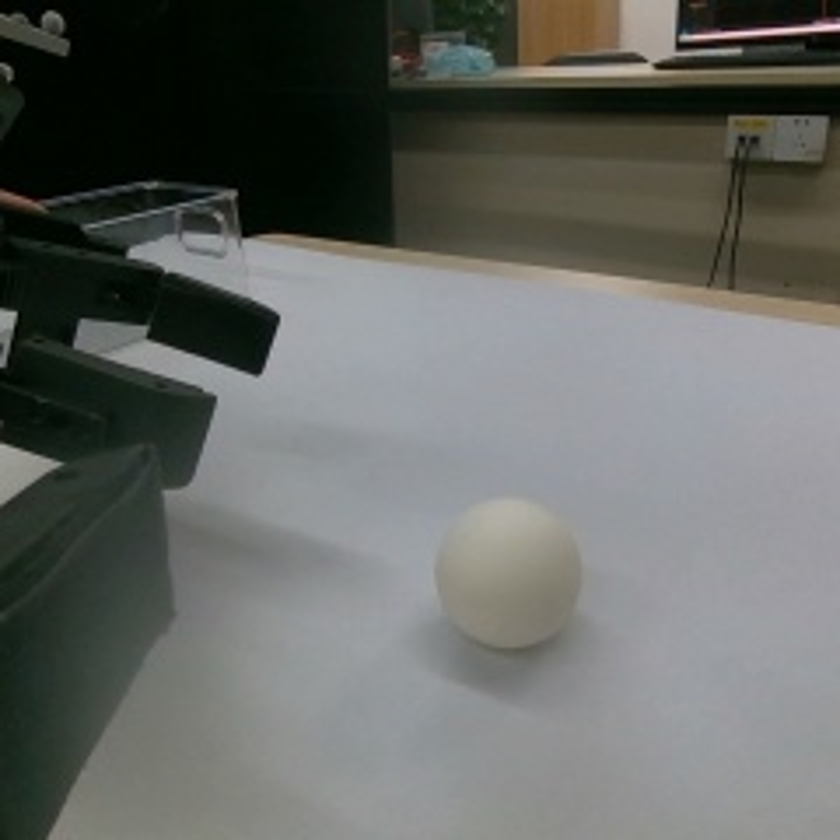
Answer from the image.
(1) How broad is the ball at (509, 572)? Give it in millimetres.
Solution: 38 millimetres.
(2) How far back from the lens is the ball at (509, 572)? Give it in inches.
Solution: 7.6 inches.
